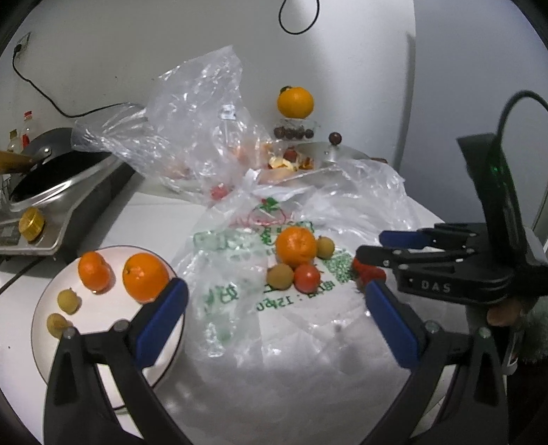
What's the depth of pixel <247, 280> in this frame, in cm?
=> 21.0 cm
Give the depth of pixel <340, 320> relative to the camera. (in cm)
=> 17.5 cm
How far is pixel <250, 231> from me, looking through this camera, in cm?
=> 26.6 cm
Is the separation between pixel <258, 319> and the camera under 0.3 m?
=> yes
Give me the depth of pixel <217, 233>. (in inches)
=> 9.8 in
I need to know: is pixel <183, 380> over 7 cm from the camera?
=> yes
